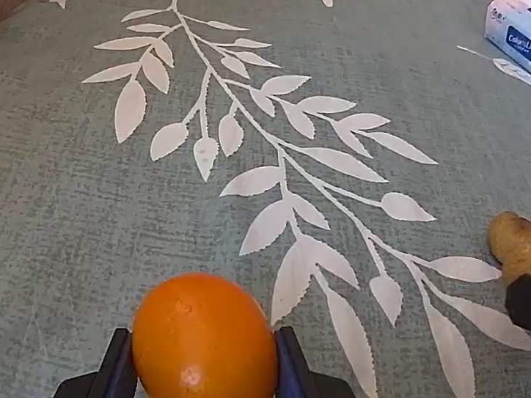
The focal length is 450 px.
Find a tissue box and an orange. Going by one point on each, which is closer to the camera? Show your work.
Tissue box: at (520, 30), depth ≈ 33.0 cm
Orange: at (202, 341), depth ≈ 10.2 cm
Comparison: 10.2 < 33.0
Closer: orange
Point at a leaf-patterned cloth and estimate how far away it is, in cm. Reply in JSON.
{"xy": [198, 113], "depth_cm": 24.7}
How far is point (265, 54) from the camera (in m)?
0.30
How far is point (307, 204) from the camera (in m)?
0.21
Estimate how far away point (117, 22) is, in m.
0.32
